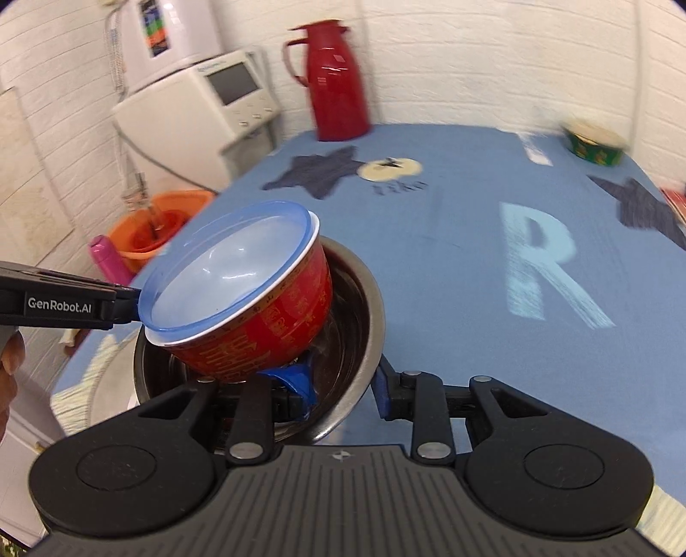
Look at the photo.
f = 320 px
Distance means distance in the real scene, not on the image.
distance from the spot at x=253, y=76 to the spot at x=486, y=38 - 23.4 inches
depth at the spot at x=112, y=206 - 33.5 inches
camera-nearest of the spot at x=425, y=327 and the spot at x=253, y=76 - the spot at x=425, y=327
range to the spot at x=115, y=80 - 28.0 inches
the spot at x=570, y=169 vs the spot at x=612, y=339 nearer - the spot at x=612, y=339
